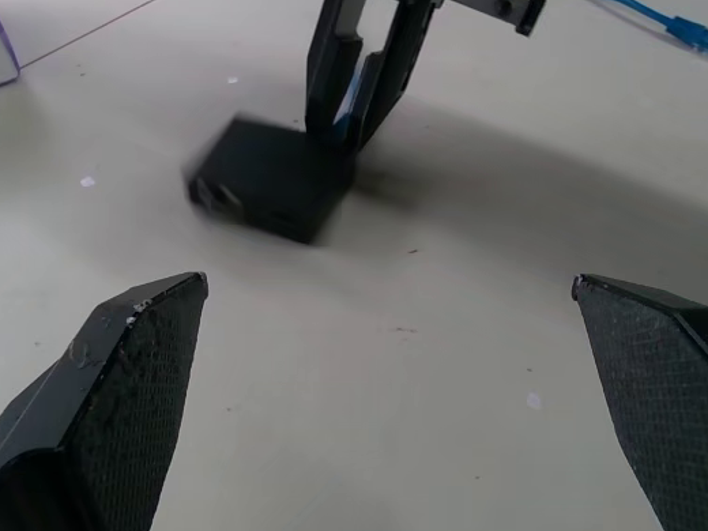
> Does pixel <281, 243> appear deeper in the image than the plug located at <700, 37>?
No.
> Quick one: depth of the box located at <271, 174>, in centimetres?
Close to 20.0 cm.
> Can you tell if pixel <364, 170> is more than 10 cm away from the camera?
Yes.
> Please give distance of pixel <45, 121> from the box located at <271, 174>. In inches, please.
Somewhere around 4.4 in.
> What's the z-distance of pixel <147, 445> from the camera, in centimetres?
About 6.9 cm.
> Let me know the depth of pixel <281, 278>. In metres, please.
The depth is 0.181 m.
